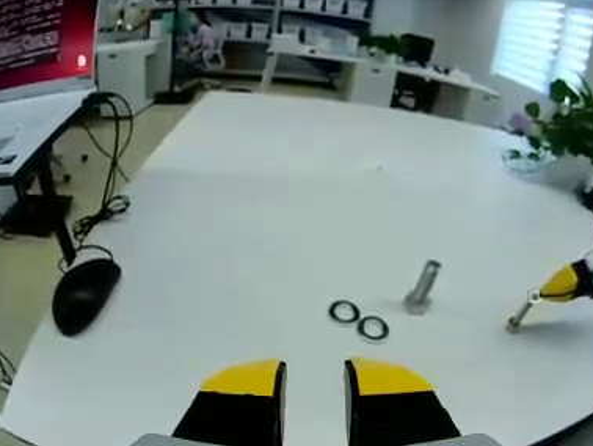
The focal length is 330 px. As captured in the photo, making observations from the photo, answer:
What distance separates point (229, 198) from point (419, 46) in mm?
3487

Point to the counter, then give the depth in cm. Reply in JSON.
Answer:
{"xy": [306, 192], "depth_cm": 58.7}

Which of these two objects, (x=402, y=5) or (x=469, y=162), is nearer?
(x=469, y=162)

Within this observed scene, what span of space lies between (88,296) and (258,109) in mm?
835

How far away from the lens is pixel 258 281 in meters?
0.397

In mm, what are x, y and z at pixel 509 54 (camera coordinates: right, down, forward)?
(2481, -1966, 2933)

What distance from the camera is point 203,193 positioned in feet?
1.799

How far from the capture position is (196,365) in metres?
0.292

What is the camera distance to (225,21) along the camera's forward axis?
4.447 metres

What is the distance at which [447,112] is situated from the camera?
324.0 cm

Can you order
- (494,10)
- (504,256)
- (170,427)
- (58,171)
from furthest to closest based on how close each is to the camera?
(494,10)
(58,171)
(504,256)
(170,427)

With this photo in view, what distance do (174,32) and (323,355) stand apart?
3928 millimetres

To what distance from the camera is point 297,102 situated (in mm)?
1114

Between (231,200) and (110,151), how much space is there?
2519 millimetres

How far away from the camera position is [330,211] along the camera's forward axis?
0.544 metres

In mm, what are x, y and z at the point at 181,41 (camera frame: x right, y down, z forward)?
(-1436, -2201, 3460)

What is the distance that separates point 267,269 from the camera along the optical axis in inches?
16.37

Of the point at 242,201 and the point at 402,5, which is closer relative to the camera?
the point at 242,201
